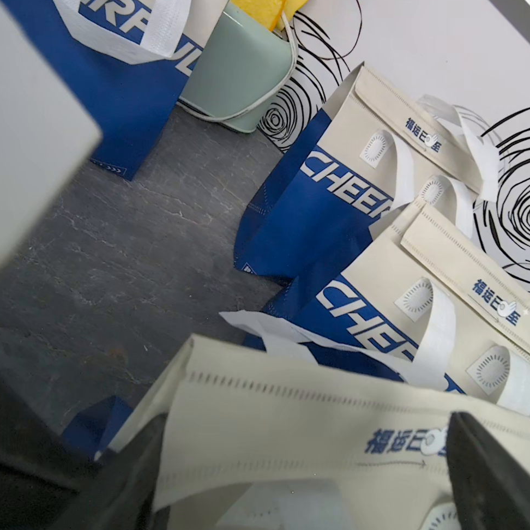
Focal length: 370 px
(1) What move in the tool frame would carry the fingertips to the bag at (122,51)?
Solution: 15.7cm to the left / 7.0cm up / 25.8cm forward
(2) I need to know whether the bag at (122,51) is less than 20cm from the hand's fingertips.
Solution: no
